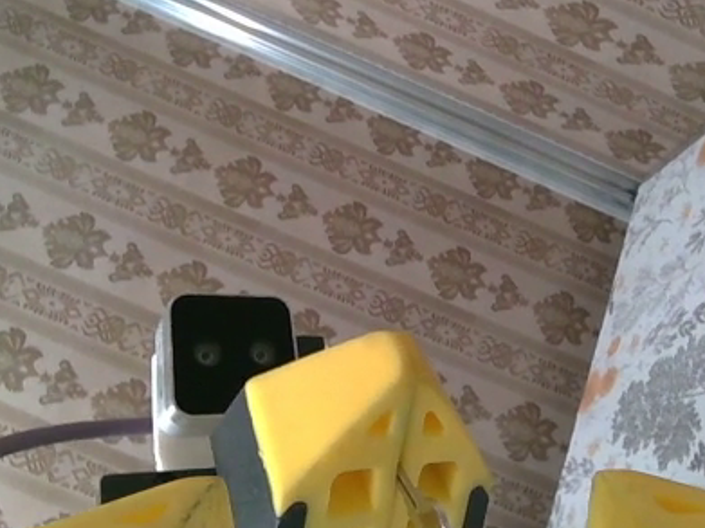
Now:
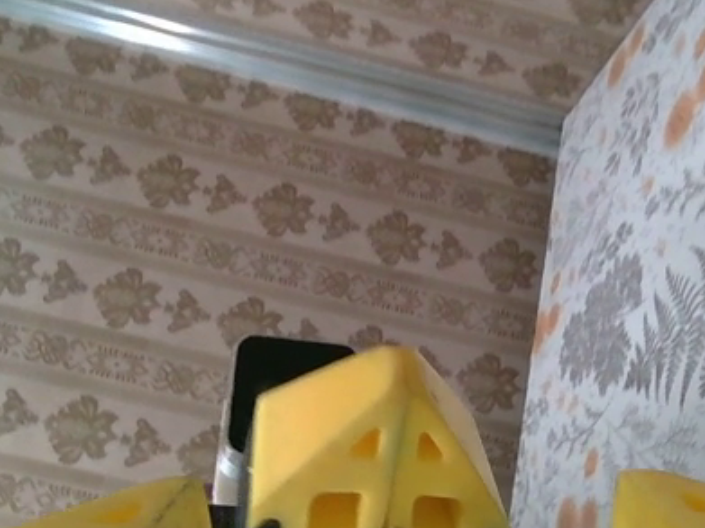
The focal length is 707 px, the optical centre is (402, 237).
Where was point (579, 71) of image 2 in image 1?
[663, 141]
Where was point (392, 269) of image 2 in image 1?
[447, 303]
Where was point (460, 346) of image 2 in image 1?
[504, 391]
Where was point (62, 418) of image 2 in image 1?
[109, 398]
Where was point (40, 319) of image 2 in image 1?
[102, 297]
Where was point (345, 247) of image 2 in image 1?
[405, 275]
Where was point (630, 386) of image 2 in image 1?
[696, 467]
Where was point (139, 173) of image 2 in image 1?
[218, 170]
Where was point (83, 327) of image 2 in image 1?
[143, 311]
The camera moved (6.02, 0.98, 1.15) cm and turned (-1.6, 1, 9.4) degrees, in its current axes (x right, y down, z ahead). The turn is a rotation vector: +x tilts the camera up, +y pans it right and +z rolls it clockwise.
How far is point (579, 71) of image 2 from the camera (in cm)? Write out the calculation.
In image 1: (663, 141)
Lens distortion: small
With the camera's turn undone = (663, 141) rotated by (1.6, -1, -9.4) degrees = (630, 81)
Shift in x = 630 − 579 = 51 px
Pixels from centre = 630 − 402 = 228 px
Depth = (focal length × move right − pixels from centre × move ahead) / shift = (707 × 6.02 − 228 × 1.15) / 51 = (4256.14 − 262.2) / 51 = 3993.94 / 51 = 78.3 cm
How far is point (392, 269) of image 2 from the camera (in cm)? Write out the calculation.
In image 1: (447, 303)
Lens distortion: small
With the camera's turn undone = (447, 303) rotated by (1.6, -1, -9.4) degrees = (443, 276)
Shift in x = 443 − 392 = 51 px
Pixels from centre = 443 − 402 = 41 px
Depth = (focal length × move right − pixels from centre × move ahead) / shift = (707 × 6.02 − 41 × 1.15) / 51 = (4256.14 − 47.15) / 51 = 4208.99 / 51 = 82.5 cm
